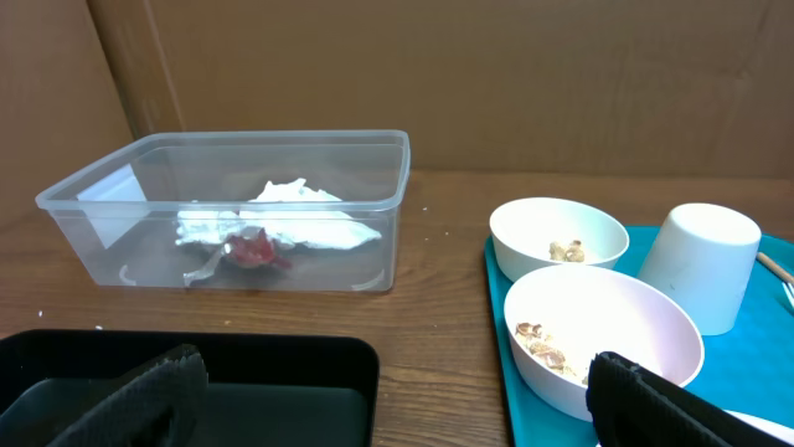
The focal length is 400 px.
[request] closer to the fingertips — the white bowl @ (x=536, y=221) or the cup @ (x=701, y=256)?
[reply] cup
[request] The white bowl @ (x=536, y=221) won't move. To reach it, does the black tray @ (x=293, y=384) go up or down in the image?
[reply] up
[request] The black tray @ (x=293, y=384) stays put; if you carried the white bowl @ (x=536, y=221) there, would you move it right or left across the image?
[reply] left
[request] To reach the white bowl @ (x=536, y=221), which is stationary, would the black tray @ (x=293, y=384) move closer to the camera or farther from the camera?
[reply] farther
